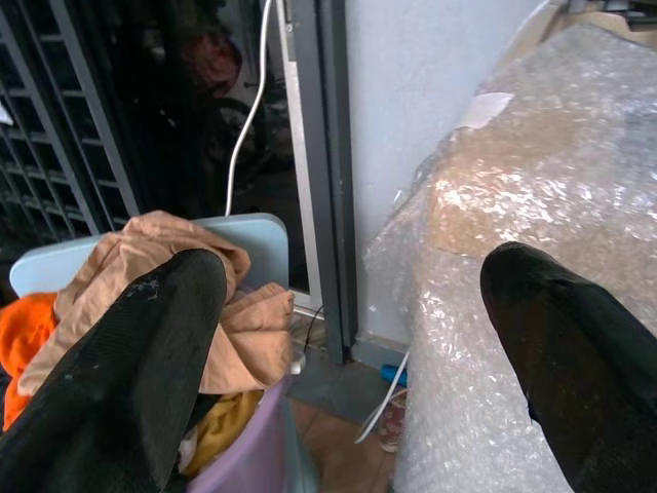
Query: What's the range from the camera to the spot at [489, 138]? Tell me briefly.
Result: The spot at [489, 138] lies at roughly 21.5 centimeters from the camera.
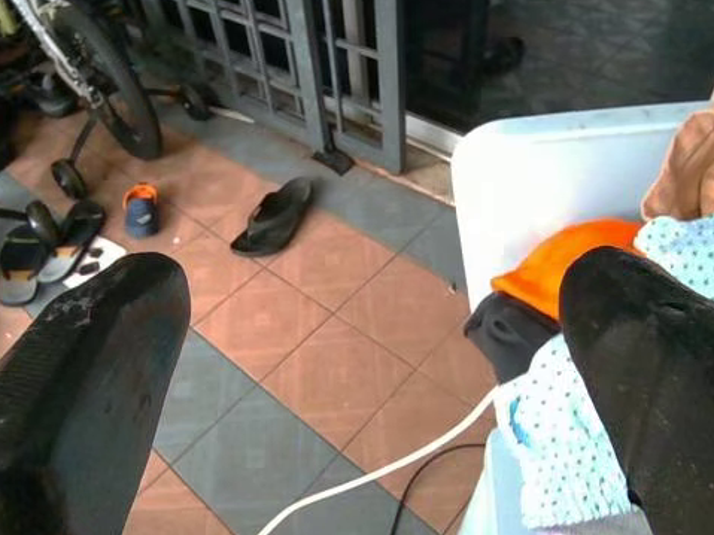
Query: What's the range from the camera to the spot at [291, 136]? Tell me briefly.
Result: The spot at [291, 136] lies at roughly 135.8 centimeters from the camera.
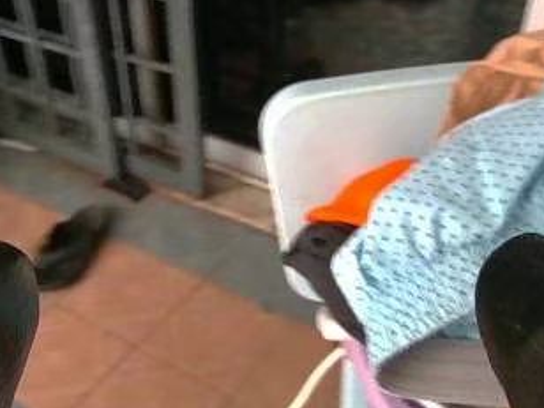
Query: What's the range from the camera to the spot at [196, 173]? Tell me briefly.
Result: The spot at [196, 173] lies at roughly 130.5 centimeters from the camera.
